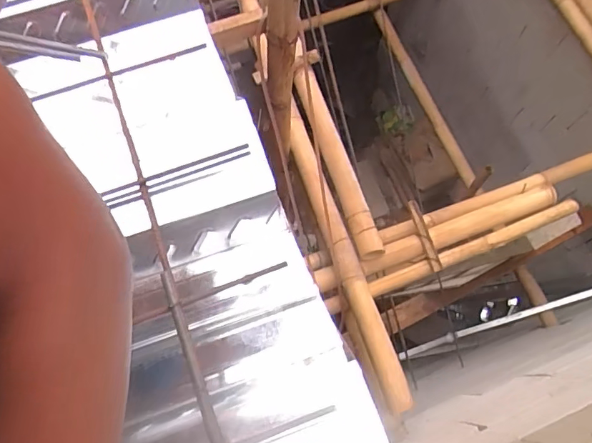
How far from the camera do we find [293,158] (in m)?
1.707

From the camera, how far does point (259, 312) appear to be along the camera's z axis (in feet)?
1.769

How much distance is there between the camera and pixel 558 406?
41.46 inches

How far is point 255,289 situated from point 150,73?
0.324 m

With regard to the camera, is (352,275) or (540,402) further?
(352,275)

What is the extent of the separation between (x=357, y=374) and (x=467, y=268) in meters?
2.091

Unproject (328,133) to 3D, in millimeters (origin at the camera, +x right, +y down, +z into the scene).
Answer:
(117, -316, 1702)

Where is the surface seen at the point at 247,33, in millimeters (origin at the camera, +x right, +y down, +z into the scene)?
(-119, -457, 1156)

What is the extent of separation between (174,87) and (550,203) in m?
1.454

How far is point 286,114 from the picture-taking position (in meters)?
1.435

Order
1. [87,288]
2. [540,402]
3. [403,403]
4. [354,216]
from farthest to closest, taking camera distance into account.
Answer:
[354,216] > [403,403] > [540,402] > [87,288]

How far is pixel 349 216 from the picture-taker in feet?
5.118

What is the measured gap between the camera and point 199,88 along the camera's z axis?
61.1 centimetres

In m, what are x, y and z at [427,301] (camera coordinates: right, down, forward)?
(0.750, 0.456, 2.714)

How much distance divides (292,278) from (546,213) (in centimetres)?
138.9

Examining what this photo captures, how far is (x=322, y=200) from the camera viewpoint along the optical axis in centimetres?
159.7

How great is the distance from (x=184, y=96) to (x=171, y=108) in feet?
0.082

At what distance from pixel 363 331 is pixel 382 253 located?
0.260 meters

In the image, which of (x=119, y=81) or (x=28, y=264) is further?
(x=119, y=81)

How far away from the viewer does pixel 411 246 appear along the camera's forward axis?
159.1 cm

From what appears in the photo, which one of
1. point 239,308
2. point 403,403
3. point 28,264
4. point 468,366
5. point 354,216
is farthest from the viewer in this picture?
point 468,366

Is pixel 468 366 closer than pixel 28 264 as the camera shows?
No

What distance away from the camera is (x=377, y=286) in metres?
1.582
